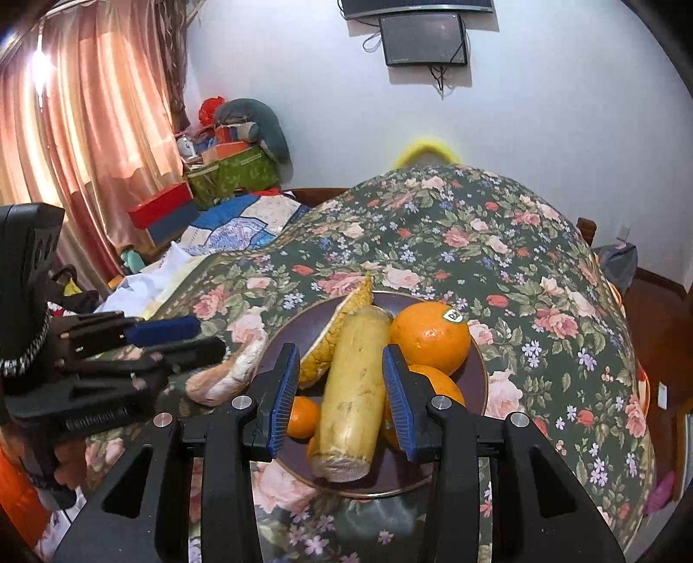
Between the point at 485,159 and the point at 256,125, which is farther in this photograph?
the point at 256,125

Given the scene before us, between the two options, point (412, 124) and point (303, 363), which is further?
point (412, 124)

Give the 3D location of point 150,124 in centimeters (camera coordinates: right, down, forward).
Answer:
(-121.3, -105.1, 116.1)

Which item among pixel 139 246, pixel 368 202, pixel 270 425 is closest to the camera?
pixel 270 425

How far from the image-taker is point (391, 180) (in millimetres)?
575

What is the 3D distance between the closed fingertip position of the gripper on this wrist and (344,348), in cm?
3.5

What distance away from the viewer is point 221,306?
302 mm

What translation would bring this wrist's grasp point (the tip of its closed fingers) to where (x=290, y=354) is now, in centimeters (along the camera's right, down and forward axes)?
(-2.1, -0.8, -2.0)

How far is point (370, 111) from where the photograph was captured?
120.0 centimetres

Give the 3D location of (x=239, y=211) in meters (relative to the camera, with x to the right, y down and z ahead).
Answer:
(-0.391, -0.297, 0.978)

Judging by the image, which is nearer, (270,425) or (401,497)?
(270,425)

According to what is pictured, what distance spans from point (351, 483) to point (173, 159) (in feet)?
6.236

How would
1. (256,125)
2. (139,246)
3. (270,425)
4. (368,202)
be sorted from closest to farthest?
(270,425), (368,202), (139,246), (256,125)

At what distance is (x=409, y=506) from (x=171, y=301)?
16.89 inches

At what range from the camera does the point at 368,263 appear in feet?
1.277

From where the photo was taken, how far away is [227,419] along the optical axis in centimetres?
6.7

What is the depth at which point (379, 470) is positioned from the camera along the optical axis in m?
0.152

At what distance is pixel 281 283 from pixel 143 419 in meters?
0.252

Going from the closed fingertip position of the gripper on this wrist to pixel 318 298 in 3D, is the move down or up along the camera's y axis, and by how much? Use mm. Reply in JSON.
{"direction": "up", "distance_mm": 24}

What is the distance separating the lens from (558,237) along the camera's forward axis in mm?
367

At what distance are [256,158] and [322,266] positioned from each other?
1.419 m

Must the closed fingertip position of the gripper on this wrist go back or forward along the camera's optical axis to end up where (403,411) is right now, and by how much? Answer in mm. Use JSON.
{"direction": "back", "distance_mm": 50}

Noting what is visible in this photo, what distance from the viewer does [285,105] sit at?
1.353 metres

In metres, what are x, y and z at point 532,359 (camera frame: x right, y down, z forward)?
(0.178, 0.066, 0.192)

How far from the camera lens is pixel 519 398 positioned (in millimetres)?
171

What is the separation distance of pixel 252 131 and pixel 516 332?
1658 mm

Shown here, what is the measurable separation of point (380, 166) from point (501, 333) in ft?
4.521
